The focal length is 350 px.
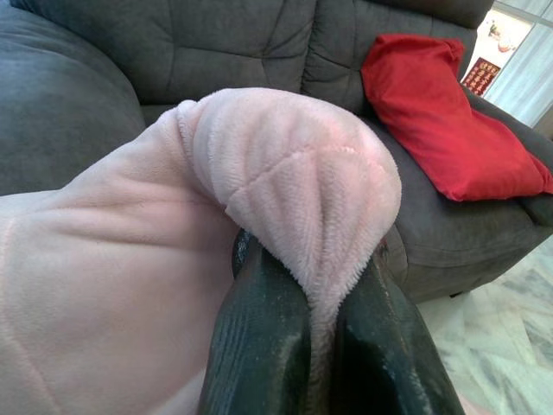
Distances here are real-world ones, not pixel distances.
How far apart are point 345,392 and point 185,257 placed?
64mm

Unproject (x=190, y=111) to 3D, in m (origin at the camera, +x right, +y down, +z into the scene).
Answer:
(-0.027, -0.028, 0.105)

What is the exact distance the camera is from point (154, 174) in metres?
0.11

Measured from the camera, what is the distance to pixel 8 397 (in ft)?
0.27

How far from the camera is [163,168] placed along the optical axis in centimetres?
10.8

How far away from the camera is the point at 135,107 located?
65.1 cm

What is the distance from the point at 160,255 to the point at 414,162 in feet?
2.83

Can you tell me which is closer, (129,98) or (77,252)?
(77,252)

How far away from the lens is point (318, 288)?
5.9cm

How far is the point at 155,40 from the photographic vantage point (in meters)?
0.71

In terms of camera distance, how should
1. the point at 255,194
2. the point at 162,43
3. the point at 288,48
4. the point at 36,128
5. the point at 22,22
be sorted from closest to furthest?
the point at 255,194 < the point at 36,128 < the point at 22,22 < the point at 162,43 < the point at 288,48

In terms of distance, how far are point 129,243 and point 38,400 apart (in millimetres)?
43

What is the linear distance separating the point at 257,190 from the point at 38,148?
1.258 ft

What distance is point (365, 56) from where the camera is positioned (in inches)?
38.71

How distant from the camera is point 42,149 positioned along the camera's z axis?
360 millimetres

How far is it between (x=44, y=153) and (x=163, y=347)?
1.135 feet

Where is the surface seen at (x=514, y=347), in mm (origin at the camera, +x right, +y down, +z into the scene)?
(766, 470, 1129)

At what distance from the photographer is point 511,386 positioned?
101.5cm

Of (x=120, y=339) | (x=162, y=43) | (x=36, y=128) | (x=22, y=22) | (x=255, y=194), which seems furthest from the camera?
(x=162, y=43)

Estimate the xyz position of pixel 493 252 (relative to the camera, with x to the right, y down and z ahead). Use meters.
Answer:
(0.539, 0.123, 0.872)

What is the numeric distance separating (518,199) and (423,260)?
41.7cm

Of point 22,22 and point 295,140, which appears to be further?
point 22,22

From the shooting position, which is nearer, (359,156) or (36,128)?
(359,156)
